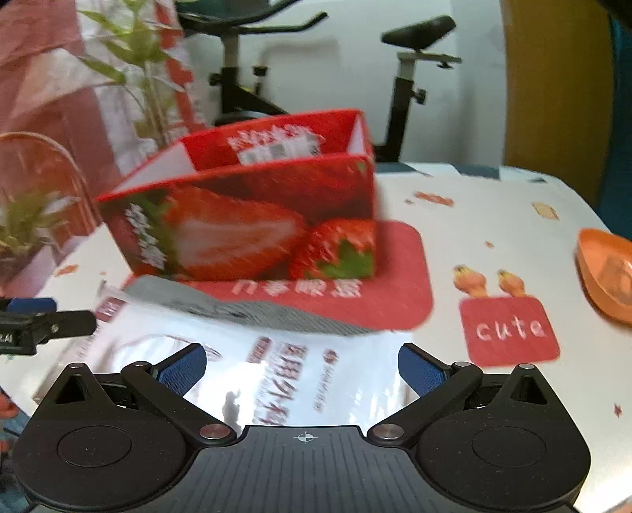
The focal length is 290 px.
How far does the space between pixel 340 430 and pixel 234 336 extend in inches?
6.18

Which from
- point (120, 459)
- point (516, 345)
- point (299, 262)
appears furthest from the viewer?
point (299, 262)

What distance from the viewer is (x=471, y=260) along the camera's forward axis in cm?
28.5

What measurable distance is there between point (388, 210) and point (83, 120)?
64.4 centimetres

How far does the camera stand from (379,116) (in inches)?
41.58

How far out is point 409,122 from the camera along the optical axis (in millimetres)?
1048

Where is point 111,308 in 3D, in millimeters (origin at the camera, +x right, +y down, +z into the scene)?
(-171, 29, 224)

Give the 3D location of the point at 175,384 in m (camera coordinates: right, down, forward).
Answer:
(-0.048, 0.041, 0.100)

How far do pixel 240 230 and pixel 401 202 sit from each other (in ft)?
0.808

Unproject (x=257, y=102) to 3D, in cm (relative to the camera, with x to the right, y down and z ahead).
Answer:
(-15.5, -59.9, 88.6)

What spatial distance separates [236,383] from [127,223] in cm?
23.0

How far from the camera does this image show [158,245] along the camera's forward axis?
30.5cm

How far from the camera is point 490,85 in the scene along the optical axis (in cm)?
55.8

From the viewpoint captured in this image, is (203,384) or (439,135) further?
(439,135)

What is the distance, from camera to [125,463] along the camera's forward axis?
0.133 feet

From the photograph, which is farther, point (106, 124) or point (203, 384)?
point (106, 124)

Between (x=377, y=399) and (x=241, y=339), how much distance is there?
0.333ft

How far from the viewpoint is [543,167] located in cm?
48.8

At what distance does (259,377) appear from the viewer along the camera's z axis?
18.3 cm

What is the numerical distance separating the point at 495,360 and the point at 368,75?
1.158m

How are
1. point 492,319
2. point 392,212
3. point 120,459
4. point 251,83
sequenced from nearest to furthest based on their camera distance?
point 120,459, point 492,319, point 392,212, point 251,83

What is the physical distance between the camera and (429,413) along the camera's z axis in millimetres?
61

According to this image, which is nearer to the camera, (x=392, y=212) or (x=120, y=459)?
(x=120, y=459)
